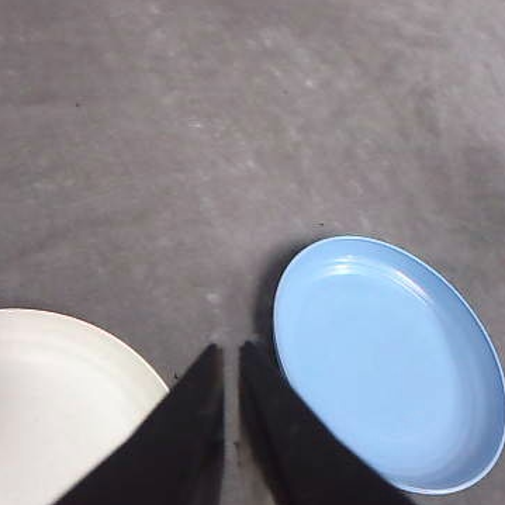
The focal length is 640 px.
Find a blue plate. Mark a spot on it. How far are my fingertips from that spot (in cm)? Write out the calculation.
Where the fingertips would meet: at (238, 361), depth ~ 12.3 cm
Blue plate: at (383, 348), depth ~ 49.1 cm
Forward = object depth - fingertip depth = 49.1 - 12.3 = 36.8 cm
Right of the fingertips ~ 11.4 cm
Down from the fingertips ~ 7.8 cm
Straight-line distance = sqrt(forward**2 + right**2 + down**2) = sqrt(36.8**2 + 11.4**2 + 7.8**2) = 39.3 cm
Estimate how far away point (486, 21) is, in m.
0.953
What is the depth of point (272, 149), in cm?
58.8
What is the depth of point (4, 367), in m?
0.374
